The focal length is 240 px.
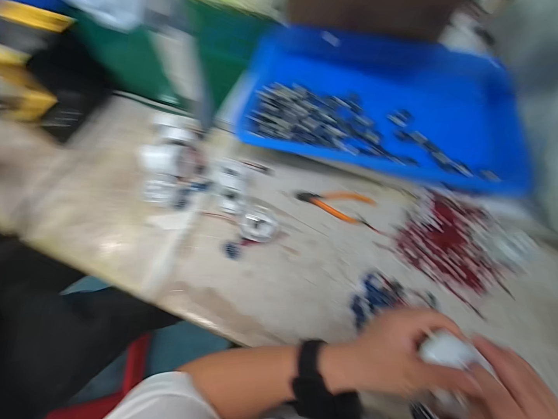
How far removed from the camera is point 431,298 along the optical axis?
34.2cm

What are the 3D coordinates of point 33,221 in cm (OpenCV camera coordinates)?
(-39.4, 2.0, 38.3)

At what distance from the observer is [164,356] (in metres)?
1.027

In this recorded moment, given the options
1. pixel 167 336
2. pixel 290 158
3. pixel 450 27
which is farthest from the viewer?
pixel 167 336

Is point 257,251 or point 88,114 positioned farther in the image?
point 88,114

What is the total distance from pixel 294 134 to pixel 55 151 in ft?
1.527

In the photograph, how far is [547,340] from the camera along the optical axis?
0.300 m

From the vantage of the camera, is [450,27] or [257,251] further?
[450,27]

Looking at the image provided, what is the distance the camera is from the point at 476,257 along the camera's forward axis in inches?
13.72

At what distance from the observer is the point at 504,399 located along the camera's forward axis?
17.5 cm

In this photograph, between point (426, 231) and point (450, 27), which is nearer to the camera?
point (426, 231)

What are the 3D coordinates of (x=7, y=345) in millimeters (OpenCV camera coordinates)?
(-536, 270, 470)

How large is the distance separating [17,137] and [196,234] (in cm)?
38.9

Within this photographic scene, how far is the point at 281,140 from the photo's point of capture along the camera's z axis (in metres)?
0.426

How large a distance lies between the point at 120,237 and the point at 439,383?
444 millimetres

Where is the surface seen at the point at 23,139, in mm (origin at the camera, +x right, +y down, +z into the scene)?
(-473, -129, 442)

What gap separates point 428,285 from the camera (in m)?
0.350

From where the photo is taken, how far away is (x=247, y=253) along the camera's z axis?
1.223 ft

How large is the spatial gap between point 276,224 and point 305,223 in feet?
0.172

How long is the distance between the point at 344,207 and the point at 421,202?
11.9cm

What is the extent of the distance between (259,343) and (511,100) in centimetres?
59.2

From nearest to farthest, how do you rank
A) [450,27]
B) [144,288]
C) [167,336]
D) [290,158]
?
[144,288]
[290,158]
[450,27]
[167,336]

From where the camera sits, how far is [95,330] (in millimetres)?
516
